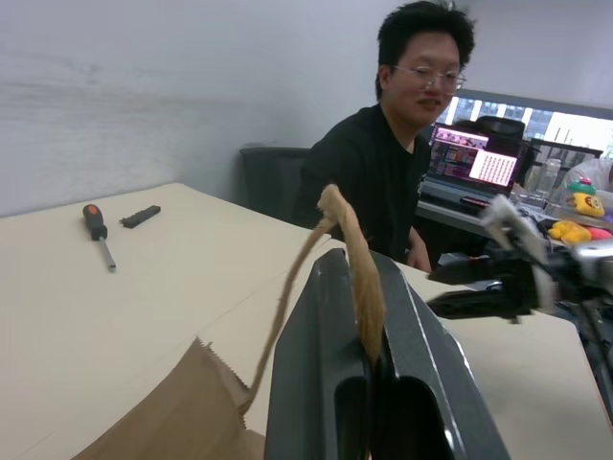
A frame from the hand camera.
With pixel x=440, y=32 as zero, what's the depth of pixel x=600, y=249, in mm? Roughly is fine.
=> -475 millimetres.
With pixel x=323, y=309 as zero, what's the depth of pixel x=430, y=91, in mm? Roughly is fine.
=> 765 millimetres.
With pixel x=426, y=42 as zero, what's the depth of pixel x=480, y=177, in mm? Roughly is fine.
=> 408 millimetres.
